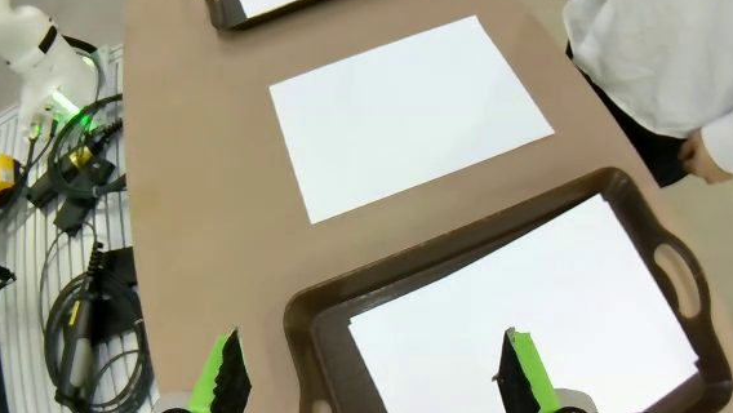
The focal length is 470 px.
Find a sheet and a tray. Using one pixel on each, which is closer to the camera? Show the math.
Sheet: pixel (403, 114), depth ~ 54.5 cm
Tray: pixel (334, 378), depth ~ 42.0 cm
Comparison: 42.0 < 54.5
Closer: tray
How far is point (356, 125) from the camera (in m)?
0.546
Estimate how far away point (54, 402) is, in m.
0.581
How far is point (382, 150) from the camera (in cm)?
52.7
